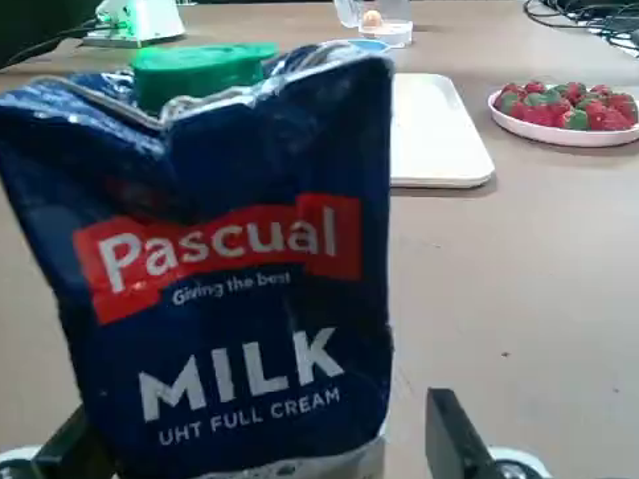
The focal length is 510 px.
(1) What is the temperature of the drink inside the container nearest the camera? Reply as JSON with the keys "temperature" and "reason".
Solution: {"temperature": null, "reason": "The photo can't show how warm or cold the contents are."}
(2) Can you tell how far the spot at pixel [21, 99] is from the camera? Report lengths in meters. Number only.
Solution: 0.078
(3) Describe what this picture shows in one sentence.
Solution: A dark blue Pascual milk carton with a green cap stands close to the camera between gripper fingers, with a white tray and a plate of strawberries on the table behind it.
(4) Tell me if the blue milk carton seen at [225, 291] is nearer to the camera than 0.049 meters.
Solution: No
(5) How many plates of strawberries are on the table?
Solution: Just one
